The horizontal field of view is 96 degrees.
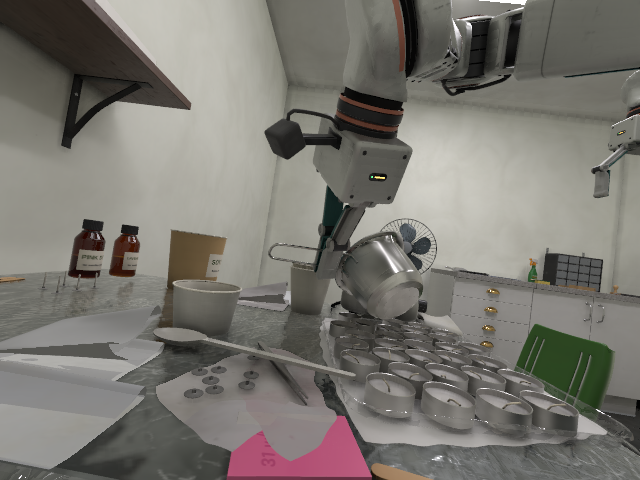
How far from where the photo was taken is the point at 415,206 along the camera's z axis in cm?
289.1

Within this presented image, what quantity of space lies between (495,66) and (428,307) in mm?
2616

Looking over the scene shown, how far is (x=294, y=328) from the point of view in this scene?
0.392m

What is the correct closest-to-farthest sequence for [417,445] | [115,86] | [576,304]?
[417,445]
[115,86]
[576,304]

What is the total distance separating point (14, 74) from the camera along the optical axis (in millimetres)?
606

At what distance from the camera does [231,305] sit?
328mm

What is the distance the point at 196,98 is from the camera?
1.314 meters

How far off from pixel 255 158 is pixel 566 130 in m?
3.057

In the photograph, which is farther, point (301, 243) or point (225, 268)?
point (301, 243)

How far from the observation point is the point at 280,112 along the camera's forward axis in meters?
2.865

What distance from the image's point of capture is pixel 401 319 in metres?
0.484

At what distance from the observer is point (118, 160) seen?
3.004 ft

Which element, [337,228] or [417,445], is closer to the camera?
[417,445]

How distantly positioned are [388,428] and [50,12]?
82.7 centimetres

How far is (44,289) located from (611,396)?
3.417 meters

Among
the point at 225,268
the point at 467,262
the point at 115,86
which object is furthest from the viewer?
the point at 467,262

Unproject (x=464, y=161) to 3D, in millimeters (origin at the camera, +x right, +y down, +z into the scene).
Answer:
(1456, -791, 2890)

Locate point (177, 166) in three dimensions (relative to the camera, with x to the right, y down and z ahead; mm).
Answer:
(-617, -318, 1242)

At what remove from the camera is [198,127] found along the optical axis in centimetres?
136.7

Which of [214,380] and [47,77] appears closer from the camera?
[214,380]

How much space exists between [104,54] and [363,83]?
0.699 metres

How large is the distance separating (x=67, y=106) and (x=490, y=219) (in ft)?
10.363

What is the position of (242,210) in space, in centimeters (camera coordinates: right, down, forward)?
(-58.2, -22.2, 215.6)
